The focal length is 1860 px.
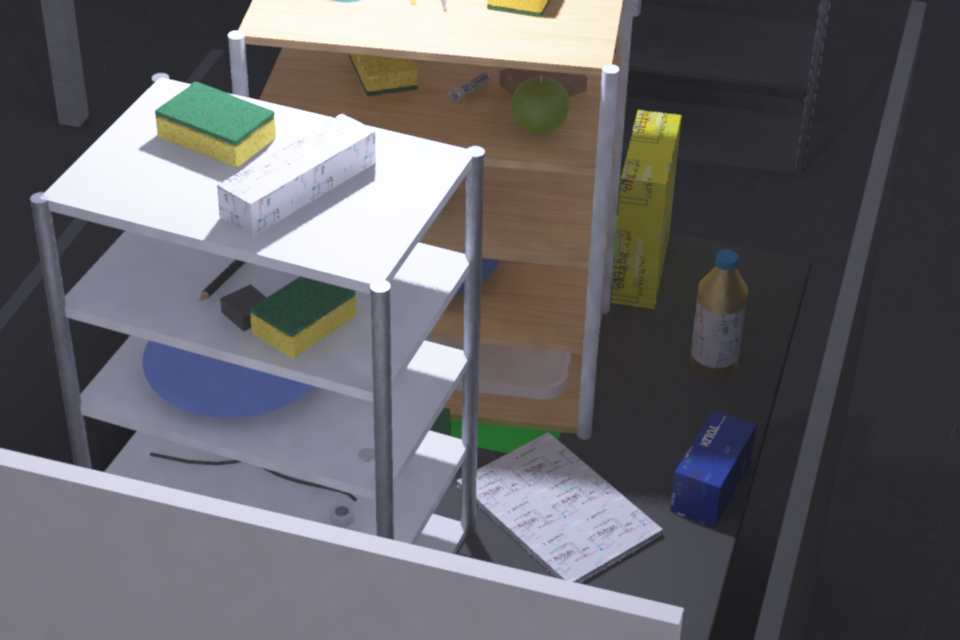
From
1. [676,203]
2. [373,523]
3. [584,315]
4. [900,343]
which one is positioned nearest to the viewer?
[373,523]

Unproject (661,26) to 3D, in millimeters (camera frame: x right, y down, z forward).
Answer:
(409, -662, 4187)

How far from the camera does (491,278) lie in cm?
249.5

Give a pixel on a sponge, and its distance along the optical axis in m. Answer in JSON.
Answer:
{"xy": [215, 124], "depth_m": 1.944}

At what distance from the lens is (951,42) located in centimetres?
461.5

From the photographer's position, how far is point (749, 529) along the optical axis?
129.46 inches

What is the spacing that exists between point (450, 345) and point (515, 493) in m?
0.303

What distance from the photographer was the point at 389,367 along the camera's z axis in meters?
1.850

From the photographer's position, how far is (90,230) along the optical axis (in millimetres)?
2553

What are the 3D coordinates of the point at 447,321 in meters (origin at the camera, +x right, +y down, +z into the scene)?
(-0.042, 0.002, 2.422)

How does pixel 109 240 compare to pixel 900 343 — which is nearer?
pixel 109 240

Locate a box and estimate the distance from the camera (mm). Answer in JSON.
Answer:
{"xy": [296, 174], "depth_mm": 1864}

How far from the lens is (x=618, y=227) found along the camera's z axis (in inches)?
102.87

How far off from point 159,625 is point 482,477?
2.178ft

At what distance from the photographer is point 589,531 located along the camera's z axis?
2.324m

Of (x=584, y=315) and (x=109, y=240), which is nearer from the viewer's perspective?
(x=584, y=315)

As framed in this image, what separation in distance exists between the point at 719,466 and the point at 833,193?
188.5 cm

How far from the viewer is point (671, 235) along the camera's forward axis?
111.51 inches

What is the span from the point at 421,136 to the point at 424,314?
1.152 feet
